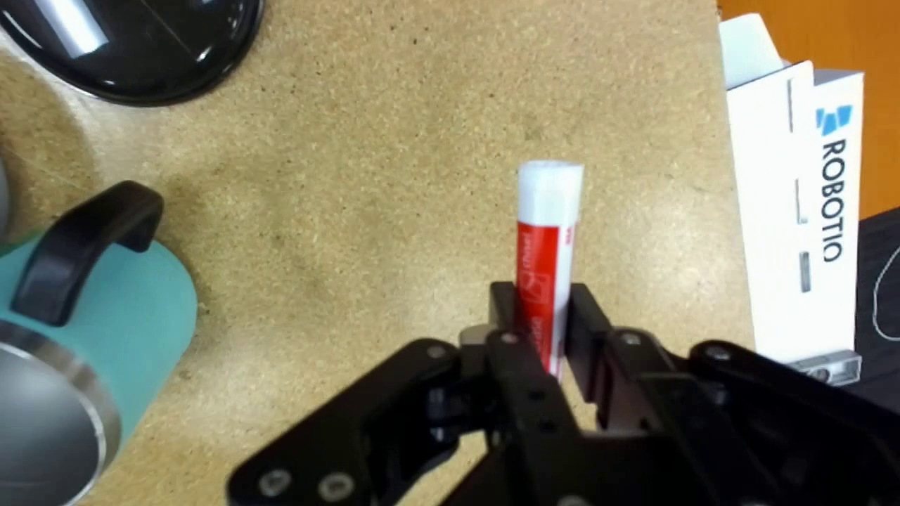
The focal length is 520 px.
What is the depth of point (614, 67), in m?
0.266
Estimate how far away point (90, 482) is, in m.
0.197
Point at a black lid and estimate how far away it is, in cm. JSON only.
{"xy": [145, 51], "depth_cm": 23.3}
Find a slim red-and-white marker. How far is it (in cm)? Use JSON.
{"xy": [551, 178], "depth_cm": 14.1}
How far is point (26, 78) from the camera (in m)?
0.240
